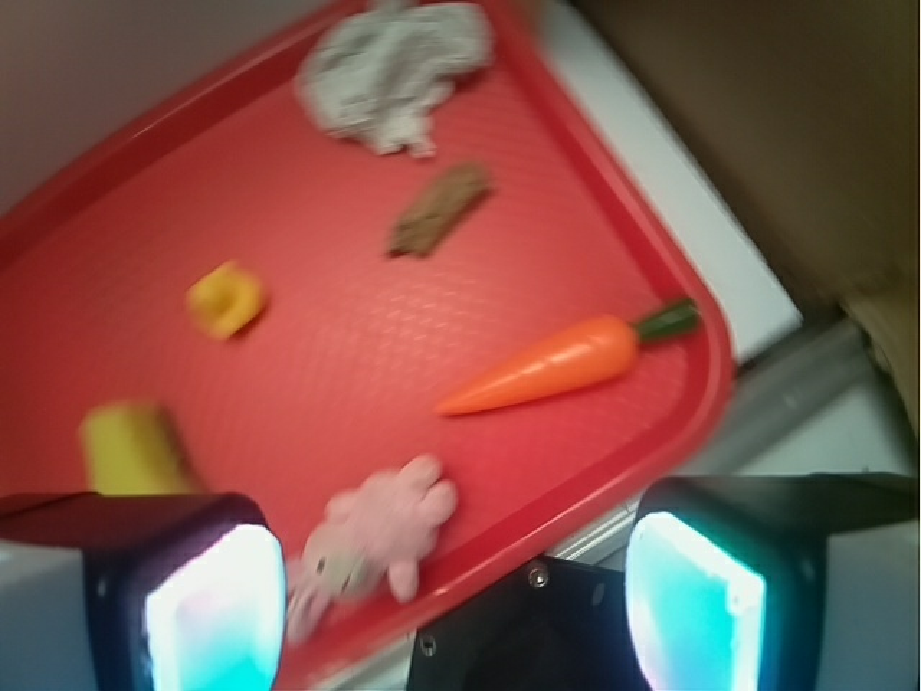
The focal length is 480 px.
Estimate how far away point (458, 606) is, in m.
0.211
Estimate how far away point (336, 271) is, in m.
0.247
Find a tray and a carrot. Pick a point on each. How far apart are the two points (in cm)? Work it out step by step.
Tray: at (633, 238), depth ≈ 23.4 cm
Carrot: at (554, 362), depth ≈ 21.5 cm
Offset in the image plane ≈ 7.6 cm
Depth offset = 23.4 - 21.5 = 1.9 cm
Distance = √(offset in the image plane² + depth offset²) = √(7.6² + 1.9²) = 7.8 cm
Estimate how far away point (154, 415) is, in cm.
23.3
